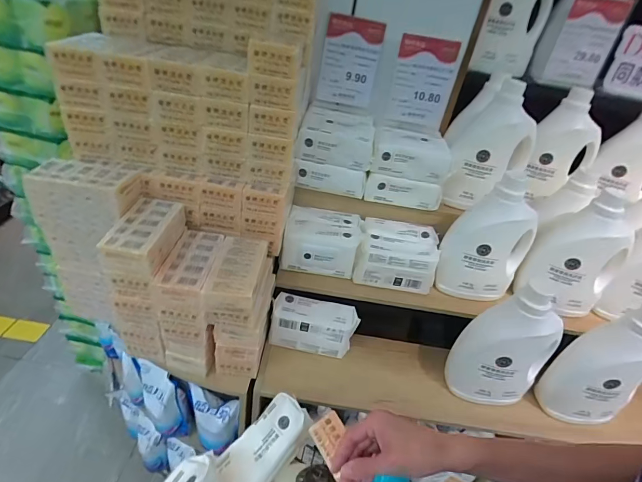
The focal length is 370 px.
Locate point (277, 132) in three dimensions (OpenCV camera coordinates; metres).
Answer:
(-0.084, -0.209, 0.707)

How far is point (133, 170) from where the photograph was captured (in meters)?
0.750

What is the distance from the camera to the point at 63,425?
4.150 feet

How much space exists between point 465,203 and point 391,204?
0.206 m

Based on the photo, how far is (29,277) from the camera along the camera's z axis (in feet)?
6.993

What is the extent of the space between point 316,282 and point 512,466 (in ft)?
1.832

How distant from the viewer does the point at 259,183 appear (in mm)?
761

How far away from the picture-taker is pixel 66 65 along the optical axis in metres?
0.666

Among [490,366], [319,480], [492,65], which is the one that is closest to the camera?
[319,480]

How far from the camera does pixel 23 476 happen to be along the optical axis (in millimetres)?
1128

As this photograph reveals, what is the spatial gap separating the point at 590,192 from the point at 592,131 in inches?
8.22

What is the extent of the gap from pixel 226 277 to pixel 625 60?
138.2 centimetres

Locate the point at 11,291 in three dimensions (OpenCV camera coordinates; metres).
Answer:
(-1.755, 0.284, 2.092)

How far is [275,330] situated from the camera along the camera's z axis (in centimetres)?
83.7

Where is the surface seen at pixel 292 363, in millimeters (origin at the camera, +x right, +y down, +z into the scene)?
(-63, 272, 818)

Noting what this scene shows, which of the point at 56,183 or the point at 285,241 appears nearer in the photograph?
the point at 56,183

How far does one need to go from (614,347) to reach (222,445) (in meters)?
0.886

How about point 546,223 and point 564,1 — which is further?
point 564,1

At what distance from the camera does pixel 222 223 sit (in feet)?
2.583

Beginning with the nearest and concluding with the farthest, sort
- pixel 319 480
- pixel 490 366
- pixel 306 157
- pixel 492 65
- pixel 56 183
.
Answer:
pixel 319 480
pixel 56 183
pixel 490 366
pixel 306 157
pixel 492 65

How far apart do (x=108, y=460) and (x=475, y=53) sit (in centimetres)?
172.9

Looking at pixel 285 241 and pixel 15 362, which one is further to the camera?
pixel 15 362

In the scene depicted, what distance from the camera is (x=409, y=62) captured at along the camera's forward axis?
0.982m
